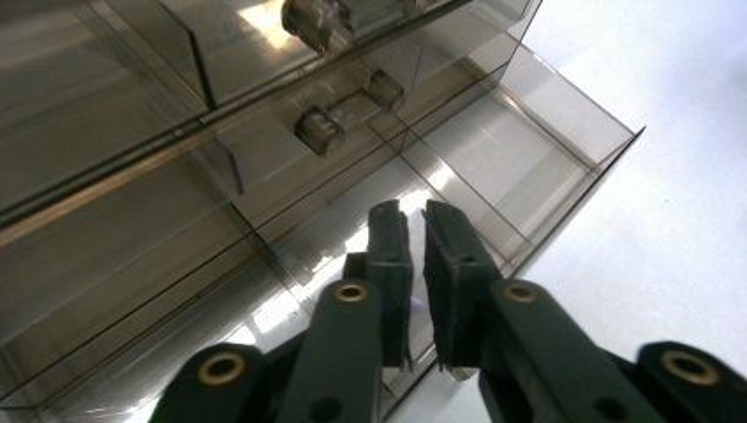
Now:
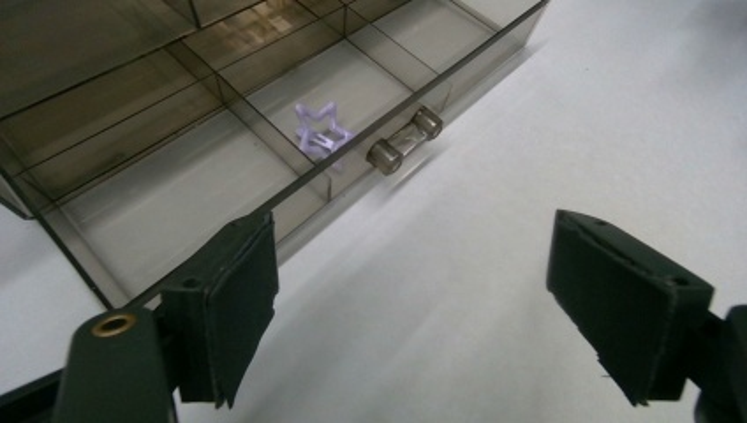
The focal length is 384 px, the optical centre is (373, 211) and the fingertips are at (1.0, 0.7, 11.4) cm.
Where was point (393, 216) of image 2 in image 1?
[459, 419]
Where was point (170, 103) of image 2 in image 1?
[196, 272]
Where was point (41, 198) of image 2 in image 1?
[29, 412]
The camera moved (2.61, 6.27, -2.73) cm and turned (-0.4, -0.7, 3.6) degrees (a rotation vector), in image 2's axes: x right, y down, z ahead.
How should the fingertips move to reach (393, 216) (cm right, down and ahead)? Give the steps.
Match in image 1: (459, 419)
Lens distortion: small
Corrected for the turn = (459, 419) rotated by (0.4, 0.7, -3.6) degrees = (476, 410)
Shift in y = 410 - 216 = 194 px
Pixels from centre = 410 - 211 = 199 px
Depth = (focal length × move down - pixels from centre × move ahead) / shift = (384 × 6.27 - 199 × (-2.73)) / 194 = (2407.68 - (-543.27)) / 194 = 2950.95 / 194 = 15.2 cm
Right of the camera = (x - centre x) × depth / focal length = (393 - 373) × 15.2 / 384 = 0.8 cm
Down from the camera = (y - centre y) × depth / focal length = (216 - 211) × 15.2 / 384 = 0.2 cm
From the fingertips = (right, down, depth) - fingertips = (0.8, 0.2, 15.2) - (1.0, 0.7, 11.4) = (-0.2, -0.5, 3.8) cm
Between the fingers? no
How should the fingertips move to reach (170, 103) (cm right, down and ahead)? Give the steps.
Match in image 1: (196, 272)
Lens distortion: small
Corrected for the turn = (196, 272) rotated by (0.4, 0.7, -3.6) degrees = (206, 280)
Shift in y = 280 - 103 = 177 px
Pixels from centre = 280 - 211 = 69 px
Depth = (focal length × move down - pixels from centre × move ahead) / shift = (384 × 6.27 - 69 × (-2.73)) / 177 = (2407.68 - (-188.37)) / 177 = 2596.05 / 177 = 14.7 cm
Right of the camera = (x - centre x) × depth / focal length = (170 - 373) × 14.7 / 384 = -7.8 cm
Down from the camera = (y - centre y) × depth / focal length = (103 - 211) × 14.7 / 384 = -4.1 cm
From the fingertips = (right, down, depth) - fingertips = (-7.8, -4.1, 14.7) - (1.0, 0.7, 11.4) = (-8.8, -4.8, 3.3) cm
Between the fingers? no
